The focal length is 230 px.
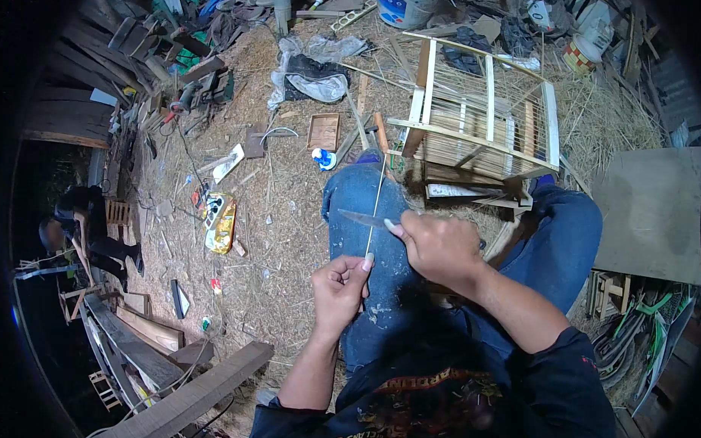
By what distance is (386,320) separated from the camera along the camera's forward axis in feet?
1.18

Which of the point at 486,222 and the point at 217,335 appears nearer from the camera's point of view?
the point at 486,222

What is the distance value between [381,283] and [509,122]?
56.5 cm

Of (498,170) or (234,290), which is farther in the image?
(234,290)

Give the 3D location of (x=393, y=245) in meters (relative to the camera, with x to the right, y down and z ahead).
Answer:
(0.064, 0.039, 0.341)

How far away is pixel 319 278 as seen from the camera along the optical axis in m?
0.31

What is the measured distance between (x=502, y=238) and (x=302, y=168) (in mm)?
803

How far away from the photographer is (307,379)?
0.31m

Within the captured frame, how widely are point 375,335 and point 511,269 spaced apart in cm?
31.2

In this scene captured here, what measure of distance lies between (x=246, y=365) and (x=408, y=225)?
2.700ft

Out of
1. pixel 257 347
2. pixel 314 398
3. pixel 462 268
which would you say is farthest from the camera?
pixel 257 347

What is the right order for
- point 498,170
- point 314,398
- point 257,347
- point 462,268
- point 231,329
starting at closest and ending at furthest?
1. point 462,268
2. point 314,398
3. point 498,170
4. point 257,347
5. point 231,329

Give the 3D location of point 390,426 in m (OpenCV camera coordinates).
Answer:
(0.047, 0.264, 0.205)

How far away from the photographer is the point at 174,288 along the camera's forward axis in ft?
3.66

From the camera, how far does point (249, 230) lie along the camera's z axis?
0.97m

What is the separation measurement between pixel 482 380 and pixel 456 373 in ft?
0.14

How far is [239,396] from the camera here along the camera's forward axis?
940 millimetres

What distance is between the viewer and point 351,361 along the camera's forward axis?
434 mm

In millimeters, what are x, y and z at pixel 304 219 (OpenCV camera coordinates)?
(-179, 3, 893)

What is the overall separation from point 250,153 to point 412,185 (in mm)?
693

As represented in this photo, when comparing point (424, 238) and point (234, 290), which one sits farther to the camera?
point (234, 290)

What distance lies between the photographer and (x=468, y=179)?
1.791 ft

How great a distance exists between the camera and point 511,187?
0.56 m
